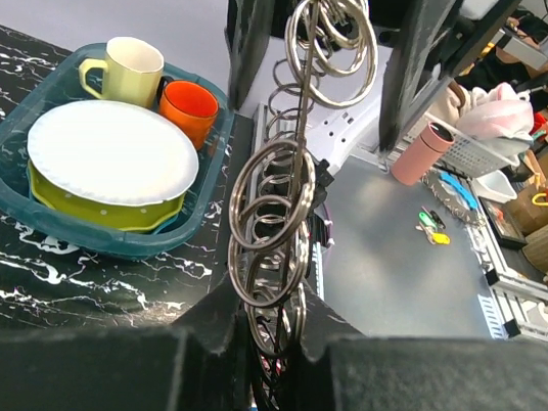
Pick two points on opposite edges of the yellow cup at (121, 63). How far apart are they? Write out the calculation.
Real span ≈ 9.4 cm
Opposite edges: (114, 100), (127, 37)
Apparent span = √((127 − 114)² + (100 − 37)²) = 64 px
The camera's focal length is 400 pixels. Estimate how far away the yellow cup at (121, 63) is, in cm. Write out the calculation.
Distance from the camera = focal length × real span ÷ apparent span = 400 × 9.4 ÷ 64 = 58.8 cm
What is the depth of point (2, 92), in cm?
58.5
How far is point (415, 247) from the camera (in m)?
0.76
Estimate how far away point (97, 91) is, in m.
0.60
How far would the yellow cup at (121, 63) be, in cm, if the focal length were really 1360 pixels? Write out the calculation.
Distance from the camera = focal length × real span ÷ apparent span = 1360 × 9.4 ÷ 64 = 199.8 cm
